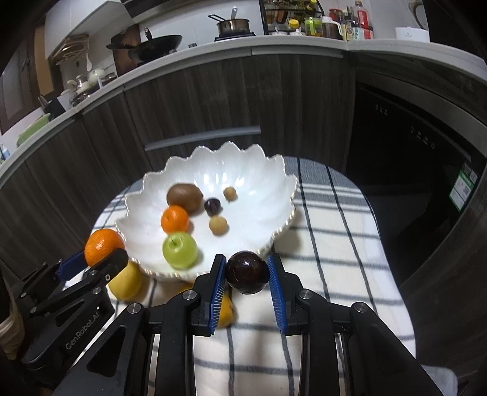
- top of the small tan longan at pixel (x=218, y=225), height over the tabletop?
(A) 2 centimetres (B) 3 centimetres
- B
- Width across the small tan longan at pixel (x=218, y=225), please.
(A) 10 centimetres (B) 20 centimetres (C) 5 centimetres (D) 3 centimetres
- D
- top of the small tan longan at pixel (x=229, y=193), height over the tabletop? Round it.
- 3 centimetres
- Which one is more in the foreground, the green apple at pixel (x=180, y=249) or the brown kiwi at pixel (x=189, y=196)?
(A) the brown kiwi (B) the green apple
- B
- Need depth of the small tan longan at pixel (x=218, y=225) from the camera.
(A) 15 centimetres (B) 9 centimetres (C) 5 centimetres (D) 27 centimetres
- D
